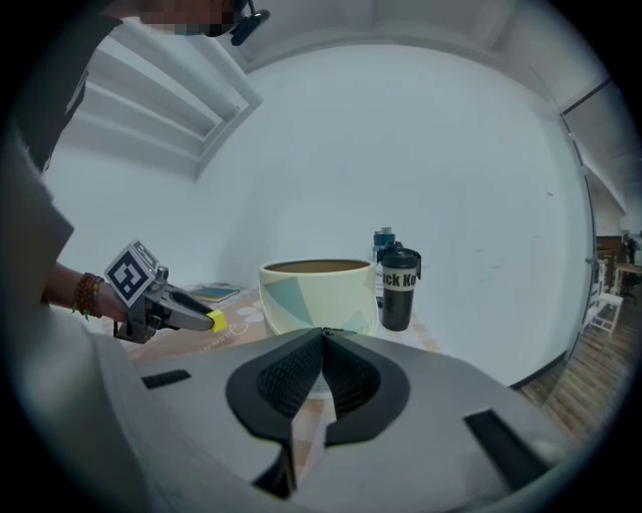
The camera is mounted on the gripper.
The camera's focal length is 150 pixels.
the surface at (305, 272) distance to camera ... 0.319 m
the surface at (411, 255) distance to camera ... 0.301 m
the surface at (282, 245) distance to camera ... 0.669 m
the surface at (354, 114) distance to camera ... 0.555 m
the surface at (302, 120) distance to camera ... 0.614 m
the surface at (290, 351) distance to camera ... 0.072 m
